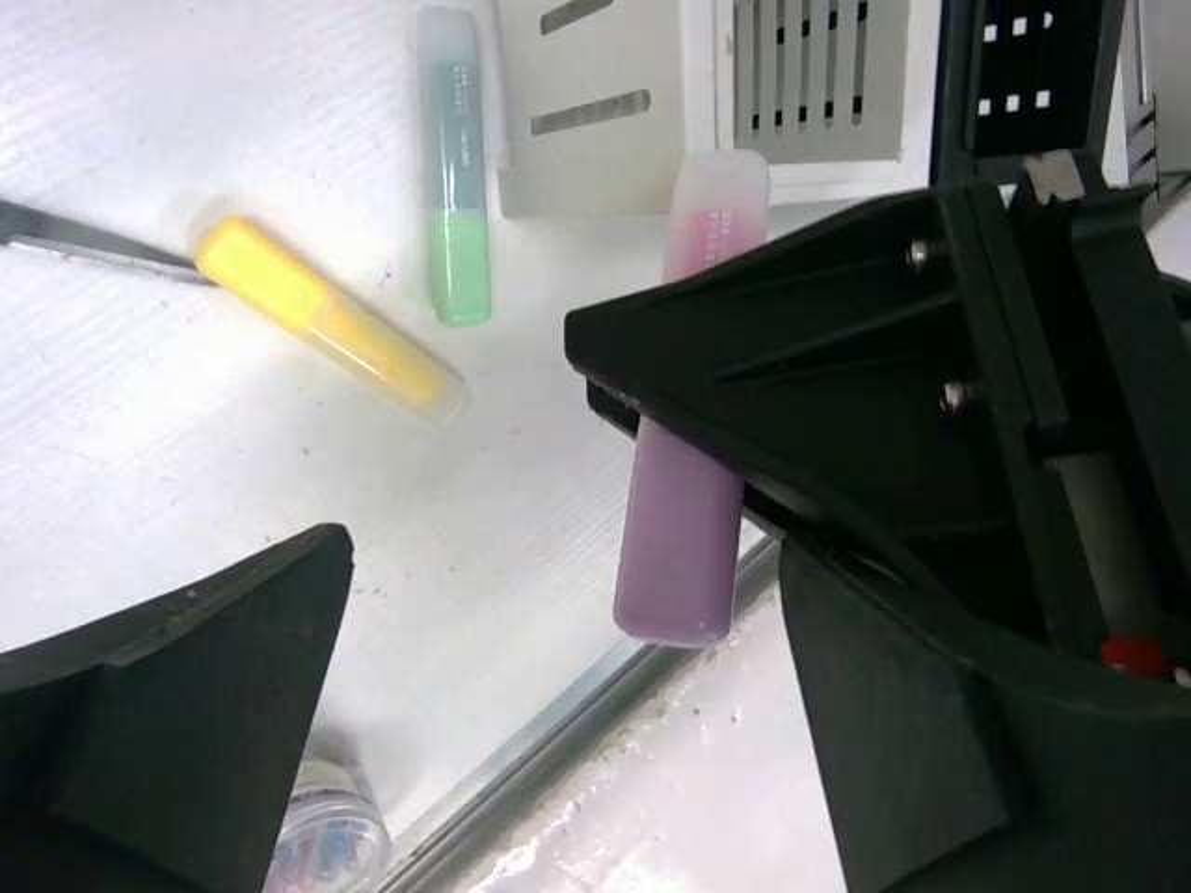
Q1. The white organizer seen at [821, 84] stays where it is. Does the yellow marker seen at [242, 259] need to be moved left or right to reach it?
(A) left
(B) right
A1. (B) right

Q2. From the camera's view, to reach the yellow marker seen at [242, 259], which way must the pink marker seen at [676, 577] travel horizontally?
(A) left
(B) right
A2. (A) left

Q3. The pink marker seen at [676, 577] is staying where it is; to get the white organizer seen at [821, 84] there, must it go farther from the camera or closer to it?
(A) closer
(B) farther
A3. (A) closer

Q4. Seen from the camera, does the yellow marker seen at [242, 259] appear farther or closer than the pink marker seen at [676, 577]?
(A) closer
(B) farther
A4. (B) farther

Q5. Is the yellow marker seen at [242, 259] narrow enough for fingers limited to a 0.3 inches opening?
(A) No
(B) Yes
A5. (A) No

